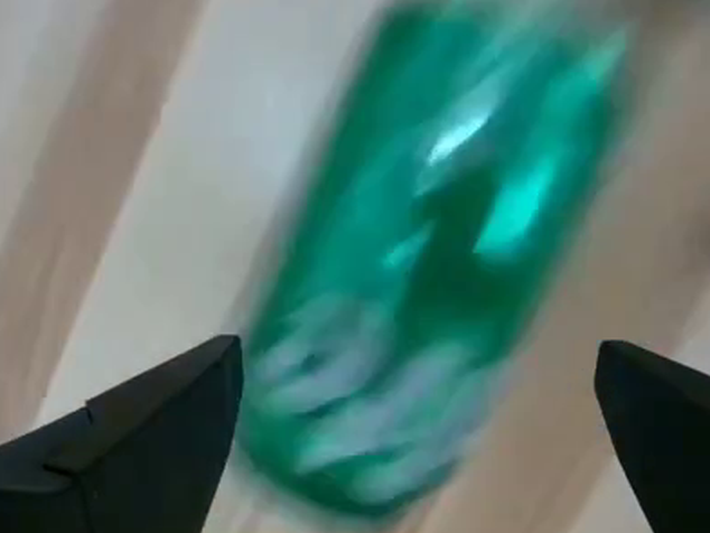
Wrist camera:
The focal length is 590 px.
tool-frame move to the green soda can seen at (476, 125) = right by 1.8cm / up by 3.7cm / forward by 6.2cm
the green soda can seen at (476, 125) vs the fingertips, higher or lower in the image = higher
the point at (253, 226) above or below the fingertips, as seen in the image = above
